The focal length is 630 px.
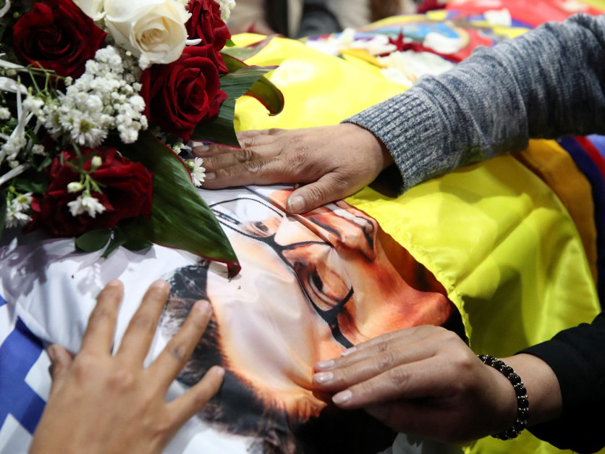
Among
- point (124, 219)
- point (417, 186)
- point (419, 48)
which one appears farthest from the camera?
point (419, 48)

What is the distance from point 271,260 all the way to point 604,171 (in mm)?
740

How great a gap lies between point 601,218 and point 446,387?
2.12 feet

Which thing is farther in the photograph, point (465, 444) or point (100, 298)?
point (465, 444)

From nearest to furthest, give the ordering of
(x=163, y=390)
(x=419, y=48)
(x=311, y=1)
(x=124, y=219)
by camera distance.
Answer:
(x=163, y=390)
(x=124, y=219)
(x=419, y=48)
(x=311, y=1)

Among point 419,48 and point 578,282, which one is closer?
point 578,282

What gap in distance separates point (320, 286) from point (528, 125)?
0.51m

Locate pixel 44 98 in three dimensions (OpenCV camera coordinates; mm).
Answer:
(-258, -128, 640)

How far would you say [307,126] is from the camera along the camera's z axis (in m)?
0.95

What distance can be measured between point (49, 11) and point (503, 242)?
2.17 feet

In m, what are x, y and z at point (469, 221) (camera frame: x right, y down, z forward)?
(0.24, -0.01, 0.90)

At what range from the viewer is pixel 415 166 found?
90cm

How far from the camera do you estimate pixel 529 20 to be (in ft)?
4.66

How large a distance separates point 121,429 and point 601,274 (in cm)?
93

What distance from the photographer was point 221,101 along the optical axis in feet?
2.57

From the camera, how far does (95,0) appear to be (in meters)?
0.65

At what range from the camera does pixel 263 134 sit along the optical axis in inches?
34.8

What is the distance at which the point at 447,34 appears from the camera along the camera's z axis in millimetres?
1326

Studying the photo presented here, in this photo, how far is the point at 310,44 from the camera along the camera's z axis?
4.21 ft

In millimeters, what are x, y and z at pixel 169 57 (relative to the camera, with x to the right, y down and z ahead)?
(-142, -181, 680)

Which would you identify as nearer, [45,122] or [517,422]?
[45,122]

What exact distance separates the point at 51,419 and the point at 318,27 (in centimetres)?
171

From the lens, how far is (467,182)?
97 centimetres
